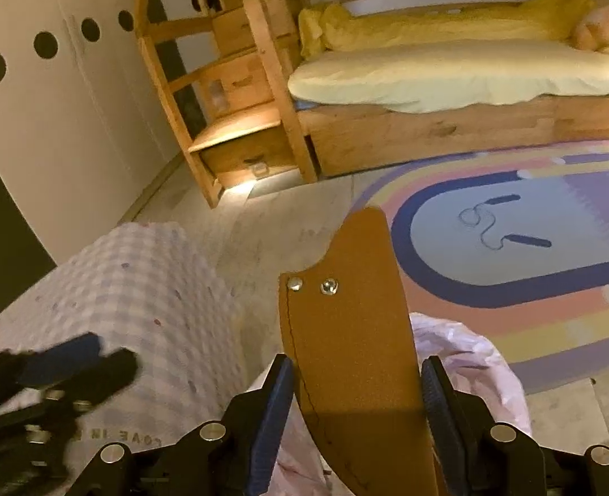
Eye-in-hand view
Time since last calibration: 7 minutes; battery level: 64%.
Prompt: How far would I have to move to get from the point at (402, 174) to the brown leather knife sheath at (357, 365) in a straight line? Reply in plain English.
Response: Roughly 1.139 metres.

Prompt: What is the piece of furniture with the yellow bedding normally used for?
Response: It is a bed, normally used for sleeping or resting.

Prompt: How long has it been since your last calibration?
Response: It has been 7 minutes since my last calibration.

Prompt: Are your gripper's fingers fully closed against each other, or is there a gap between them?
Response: There is a gap between them.

Prompt: I want to know how far the brown leather knife sheath at (357, 365) is from the camera. Reply in plain English.
Response: Roughly 0.117 metres from the viewpoint.

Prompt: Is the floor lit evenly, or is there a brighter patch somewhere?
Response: Brighter patch near the wooden steps.

